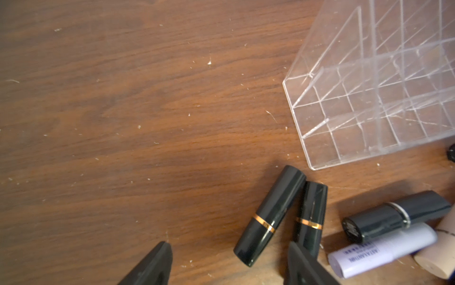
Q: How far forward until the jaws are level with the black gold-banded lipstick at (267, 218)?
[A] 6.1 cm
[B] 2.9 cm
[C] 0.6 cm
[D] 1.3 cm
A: B
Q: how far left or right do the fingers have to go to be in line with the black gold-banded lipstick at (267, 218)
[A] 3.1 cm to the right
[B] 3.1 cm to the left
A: A
